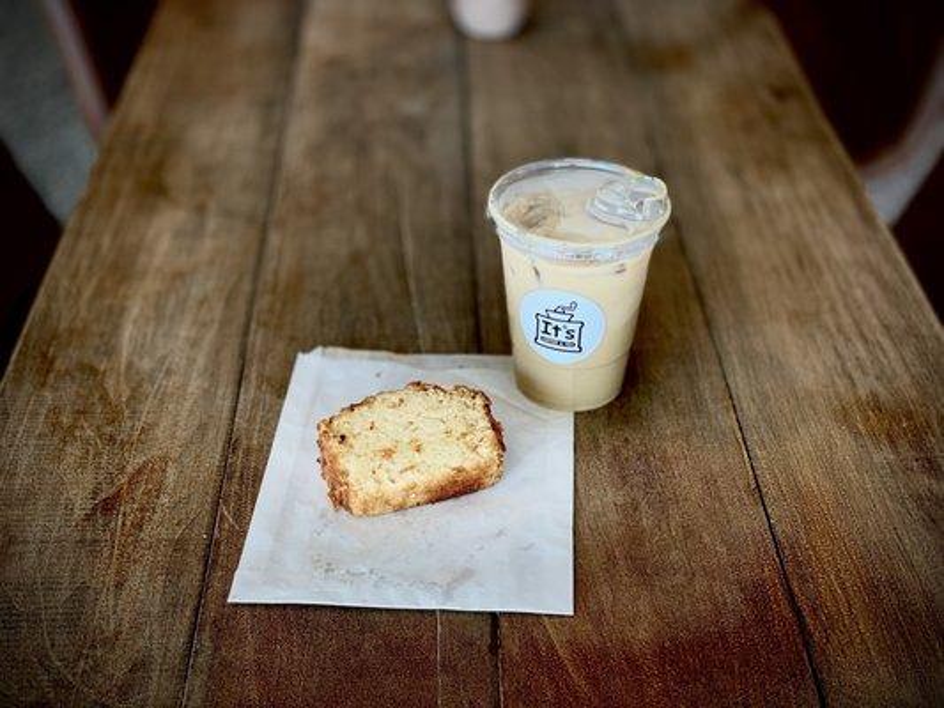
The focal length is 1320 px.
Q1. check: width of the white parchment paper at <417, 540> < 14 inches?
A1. Yep.

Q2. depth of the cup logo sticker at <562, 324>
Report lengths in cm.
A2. The cup logo sticker at <562, 324> sits 73.4 centimeters from the camera.

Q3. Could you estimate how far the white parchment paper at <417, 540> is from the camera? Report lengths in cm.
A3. Seen from the camera, the white parchment paper at <417, 540> lies at a depth of 69.5 centimeters.

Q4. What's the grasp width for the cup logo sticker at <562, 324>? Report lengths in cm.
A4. The cup logo sticker at <562, 324> has a width of 4.8 centimeters.

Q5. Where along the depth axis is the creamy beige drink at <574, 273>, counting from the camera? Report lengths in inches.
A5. The distance between the lens and the creamy beige drink at <574, 273> is 27.8 inches.

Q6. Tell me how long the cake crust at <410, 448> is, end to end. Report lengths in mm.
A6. Along its longest axis, the cake crust at <410, 448> measures 99 millimeters.

